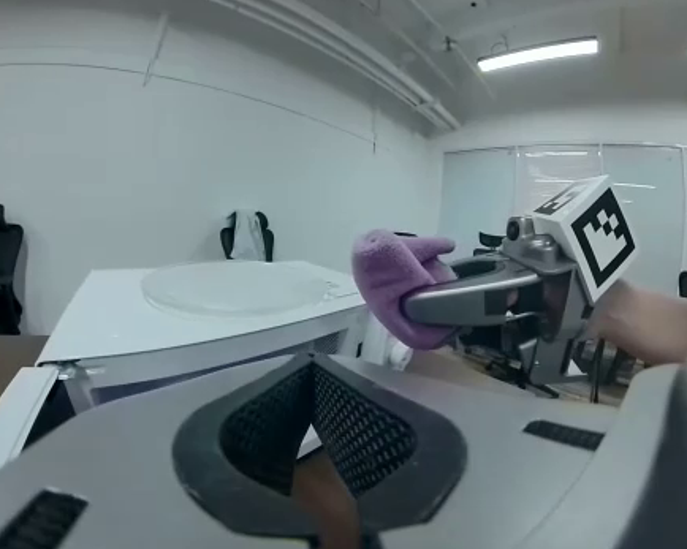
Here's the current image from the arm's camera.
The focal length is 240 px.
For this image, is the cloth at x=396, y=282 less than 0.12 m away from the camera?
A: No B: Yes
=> A
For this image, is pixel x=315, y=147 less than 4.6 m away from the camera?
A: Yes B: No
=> A
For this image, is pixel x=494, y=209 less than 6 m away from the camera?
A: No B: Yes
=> B
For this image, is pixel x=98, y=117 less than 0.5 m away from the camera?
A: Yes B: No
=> B
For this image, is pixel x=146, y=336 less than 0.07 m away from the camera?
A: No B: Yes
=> A
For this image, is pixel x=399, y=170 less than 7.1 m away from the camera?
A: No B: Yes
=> B
